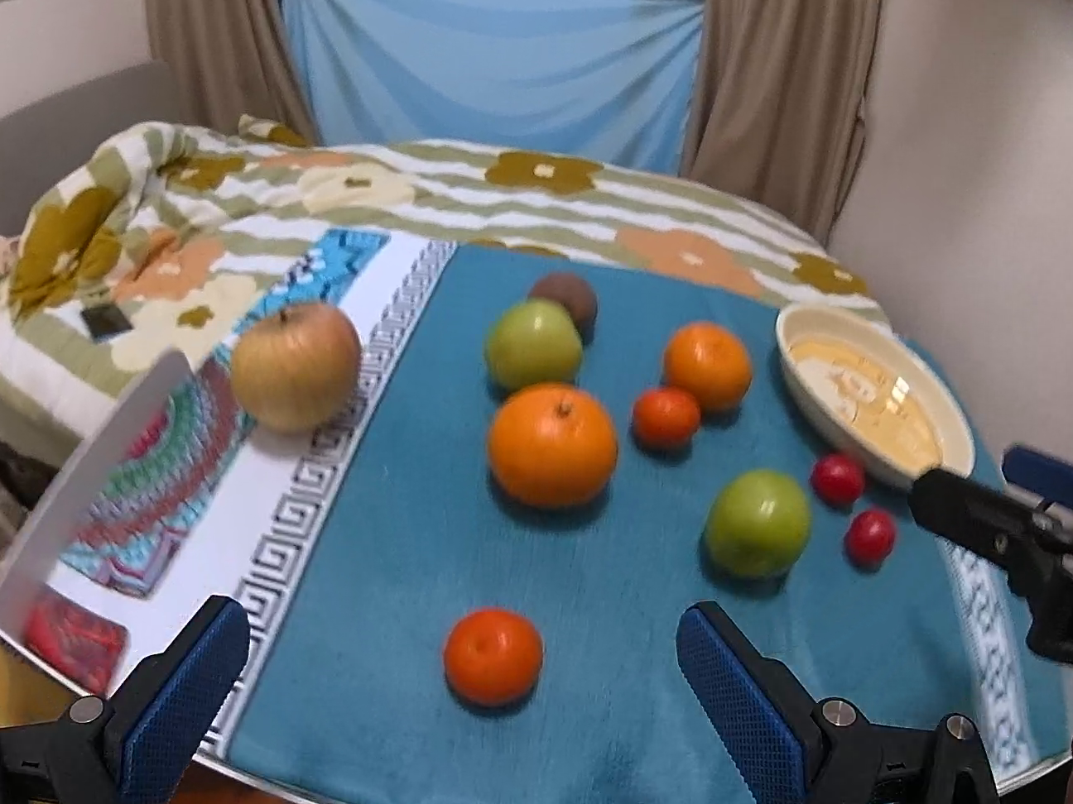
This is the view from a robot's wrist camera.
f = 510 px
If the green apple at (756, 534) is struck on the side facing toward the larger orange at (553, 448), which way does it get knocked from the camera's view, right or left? Right
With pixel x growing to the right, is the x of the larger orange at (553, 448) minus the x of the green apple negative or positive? Negative
